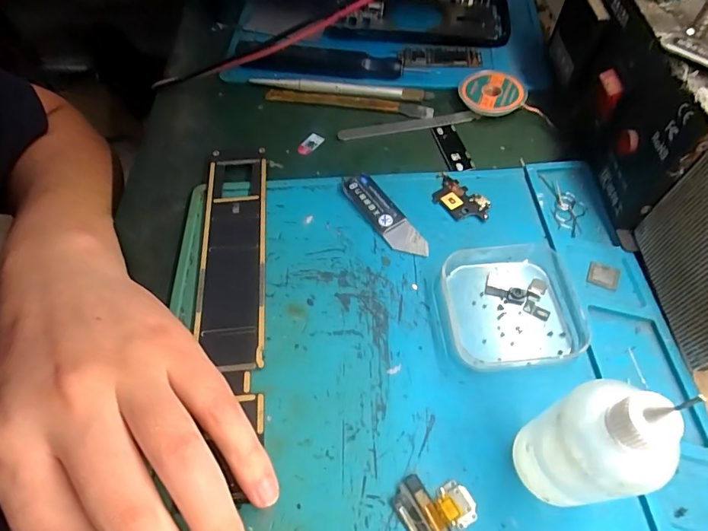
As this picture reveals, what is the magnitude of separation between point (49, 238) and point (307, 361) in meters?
0.14

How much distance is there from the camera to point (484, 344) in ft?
0.71

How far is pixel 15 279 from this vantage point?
0.647ft

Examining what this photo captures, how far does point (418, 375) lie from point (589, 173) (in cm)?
16.1

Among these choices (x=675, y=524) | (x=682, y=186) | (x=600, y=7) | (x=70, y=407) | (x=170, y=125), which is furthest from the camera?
(x=170, y=125)

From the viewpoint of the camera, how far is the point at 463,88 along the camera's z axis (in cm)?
30.0

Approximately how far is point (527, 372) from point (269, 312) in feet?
0.43

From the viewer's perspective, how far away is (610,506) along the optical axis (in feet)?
0.59

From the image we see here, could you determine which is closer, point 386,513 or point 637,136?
point 386,513

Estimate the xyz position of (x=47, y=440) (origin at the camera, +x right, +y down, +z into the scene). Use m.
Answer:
(-0.102, 0.059, 0.147)

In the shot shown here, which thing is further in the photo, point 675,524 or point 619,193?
point 619,193

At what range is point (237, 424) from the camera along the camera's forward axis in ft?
0.57

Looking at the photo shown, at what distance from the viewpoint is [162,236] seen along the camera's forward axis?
0.26 metres

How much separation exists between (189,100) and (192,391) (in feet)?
0.76

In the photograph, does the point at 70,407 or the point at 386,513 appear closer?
the point at 70,407

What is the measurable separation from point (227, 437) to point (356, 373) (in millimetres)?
66

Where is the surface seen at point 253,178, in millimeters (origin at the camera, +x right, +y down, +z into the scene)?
(-63, -55, 277)

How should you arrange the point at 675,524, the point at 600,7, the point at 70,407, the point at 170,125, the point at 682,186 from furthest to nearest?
the point at 170,125 > the point at 600,7 > the point at 682,186 > the point at 675,524 > the point at 70,407

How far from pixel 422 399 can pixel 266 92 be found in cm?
24.6

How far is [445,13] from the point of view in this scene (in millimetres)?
363

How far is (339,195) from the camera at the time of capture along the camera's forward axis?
10.58 inches

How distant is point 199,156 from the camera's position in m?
0.29

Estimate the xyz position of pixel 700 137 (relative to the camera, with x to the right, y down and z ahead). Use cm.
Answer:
(14.4, -5.4, 18.3)
